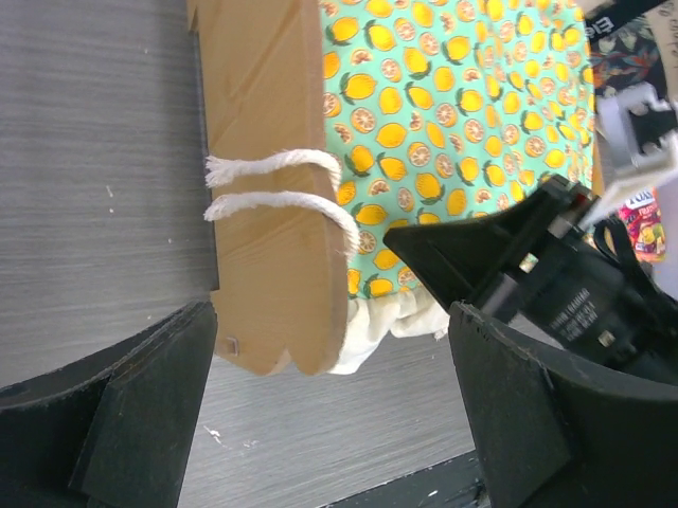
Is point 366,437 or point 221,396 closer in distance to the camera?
point 221,396

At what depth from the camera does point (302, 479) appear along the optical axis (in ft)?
1.398

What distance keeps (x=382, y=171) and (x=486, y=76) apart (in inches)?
6.27

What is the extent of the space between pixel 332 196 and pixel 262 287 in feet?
0.318

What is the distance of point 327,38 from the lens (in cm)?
31.8

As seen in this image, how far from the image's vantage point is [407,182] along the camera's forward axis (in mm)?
335

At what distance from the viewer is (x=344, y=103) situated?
318 millimetres

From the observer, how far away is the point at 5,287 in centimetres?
33.0

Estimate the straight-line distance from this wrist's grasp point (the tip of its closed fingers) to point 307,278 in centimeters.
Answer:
4.8

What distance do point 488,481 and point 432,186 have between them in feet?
0.854

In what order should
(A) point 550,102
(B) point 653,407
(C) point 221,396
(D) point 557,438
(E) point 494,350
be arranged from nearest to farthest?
(B) point 653,407 < (D) point 557,438 < (E) point 494,350 < (C) point 221,396 < (A) point 550,102

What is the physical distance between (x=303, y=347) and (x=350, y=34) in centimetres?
24.8

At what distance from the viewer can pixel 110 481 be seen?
7.8 cm

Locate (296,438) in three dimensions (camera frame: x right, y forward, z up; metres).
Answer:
(-0.045, 0.428, -0.188)

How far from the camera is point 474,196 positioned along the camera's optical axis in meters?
0.354

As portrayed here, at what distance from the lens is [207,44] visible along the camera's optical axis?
13.94 inches

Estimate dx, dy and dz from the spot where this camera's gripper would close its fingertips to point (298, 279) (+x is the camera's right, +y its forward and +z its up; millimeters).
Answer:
(-17, 55, 7)

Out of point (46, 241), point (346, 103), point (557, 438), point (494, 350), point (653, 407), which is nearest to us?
point (653, 407)

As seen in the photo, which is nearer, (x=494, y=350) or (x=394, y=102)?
(x=494, y=350)

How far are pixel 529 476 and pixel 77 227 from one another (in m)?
0.387

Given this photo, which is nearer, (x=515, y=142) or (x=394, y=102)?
(x=394, y=102)

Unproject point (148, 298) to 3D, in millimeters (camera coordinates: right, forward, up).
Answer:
(-174, 377, -39)

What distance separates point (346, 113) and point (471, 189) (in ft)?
0.407

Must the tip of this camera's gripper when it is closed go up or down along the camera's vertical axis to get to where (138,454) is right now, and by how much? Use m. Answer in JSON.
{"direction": "down", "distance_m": 0.024}

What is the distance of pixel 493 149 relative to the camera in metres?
0.368

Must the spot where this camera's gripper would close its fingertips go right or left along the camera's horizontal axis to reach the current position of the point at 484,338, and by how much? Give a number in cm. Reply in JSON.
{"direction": "right", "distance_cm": 4.2}

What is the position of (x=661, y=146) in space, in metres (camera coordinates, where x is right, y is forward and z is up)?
(0.146, 0.186, 0.050)
